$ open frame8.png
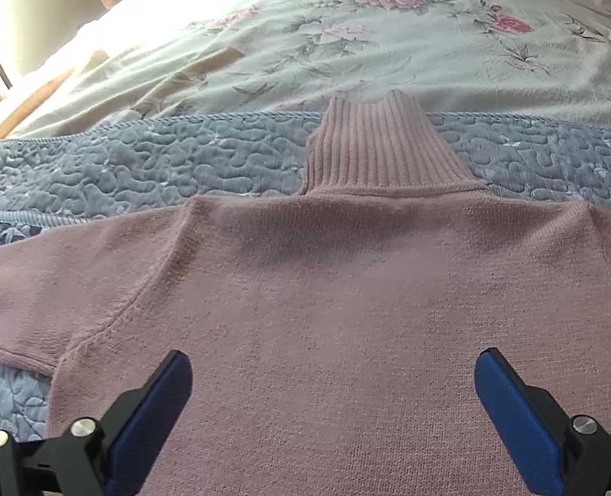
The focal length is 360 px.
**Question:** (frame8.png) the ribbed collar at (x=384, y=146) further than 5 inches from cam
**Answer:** Yep.

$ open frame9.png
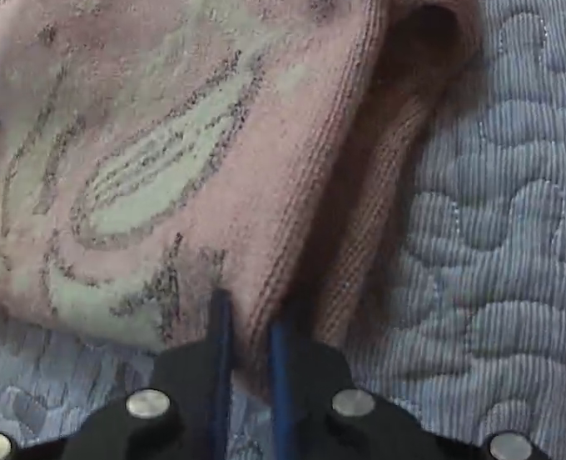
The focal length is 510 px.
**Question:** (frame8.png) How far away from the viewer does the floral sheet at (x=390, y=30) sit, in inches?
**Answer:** Approx. 19.4 inches.

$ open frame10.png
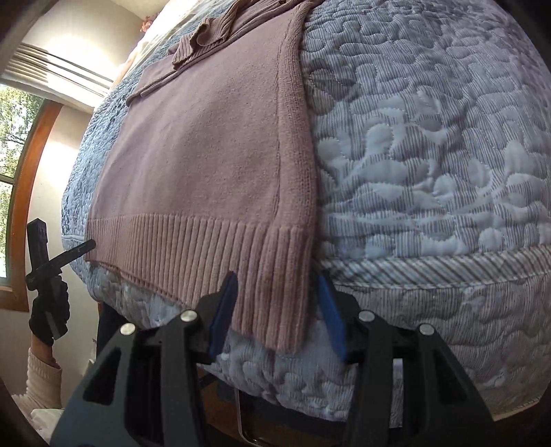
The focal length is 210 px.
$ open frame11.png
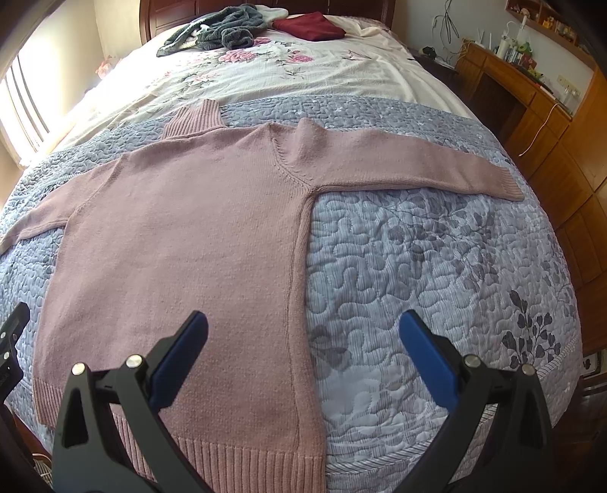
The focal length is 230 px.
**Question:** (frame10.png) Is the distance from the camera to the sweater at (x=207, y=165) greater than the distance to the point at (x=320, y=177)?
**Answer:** Yep.

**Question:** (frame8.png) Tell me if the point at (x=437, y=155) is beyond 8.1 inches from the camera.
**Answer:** Yep.

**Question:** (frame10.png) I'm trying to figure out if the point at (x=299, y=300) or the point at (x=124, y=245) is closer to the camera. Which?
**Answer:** The point at (x=299, y=300).

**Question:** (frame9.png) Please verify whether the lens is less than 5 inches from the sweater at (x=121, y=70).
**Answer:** Nope.

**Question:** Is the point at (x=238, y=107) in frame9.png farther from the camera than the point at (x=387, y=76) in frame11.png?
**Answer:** Nope.

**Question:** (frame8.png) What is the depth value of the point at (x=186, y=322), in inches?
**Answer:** Approx. 9.5 inches.

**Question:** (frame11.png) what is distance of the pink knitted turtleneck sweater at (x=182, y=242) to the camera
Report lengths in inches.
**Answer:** Approx. 10.6 inches.

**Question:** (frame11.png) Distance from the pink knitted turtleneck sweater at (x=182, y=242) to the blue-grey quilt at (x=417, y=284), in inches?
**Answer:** Approx. 11.5 inches.

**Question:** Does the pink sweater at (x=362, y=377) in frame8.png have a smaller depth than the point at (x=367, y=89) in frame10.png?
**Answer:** Nope.

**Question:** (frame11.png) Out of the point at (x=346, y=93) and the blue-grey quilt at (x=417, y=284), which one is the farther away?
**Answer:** The point at (x=346, y=93).

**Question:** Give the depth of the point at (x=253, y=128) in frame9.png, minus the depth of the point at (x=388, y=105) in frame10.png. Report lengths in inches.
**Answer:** 2.4 inches.

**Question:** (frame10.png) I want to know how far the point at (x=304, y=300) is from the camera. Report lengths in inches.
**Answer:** Approx. 4.7 inches.

